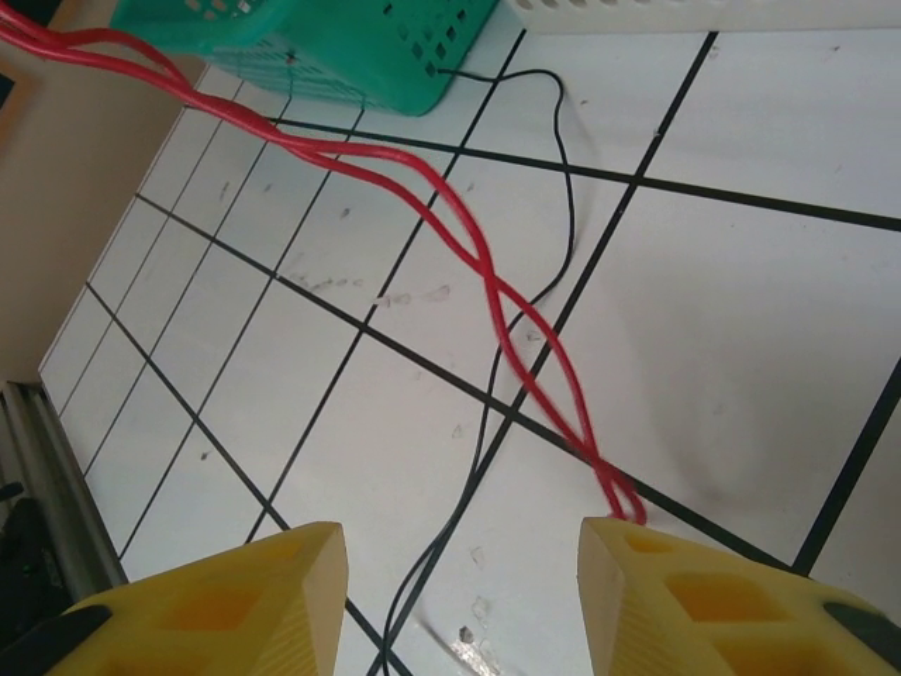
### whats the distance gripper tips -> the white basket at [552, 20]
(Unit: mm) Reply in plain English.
244 mm.

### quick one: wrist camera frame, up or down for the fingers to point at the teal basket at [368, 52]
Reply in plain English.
The gripper should go up.

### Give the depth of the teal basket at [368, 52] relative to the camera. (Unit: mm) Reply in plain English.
249 mm or so.

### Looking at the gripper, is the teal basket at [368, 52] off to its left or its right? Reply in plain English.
Left, judging by the image.

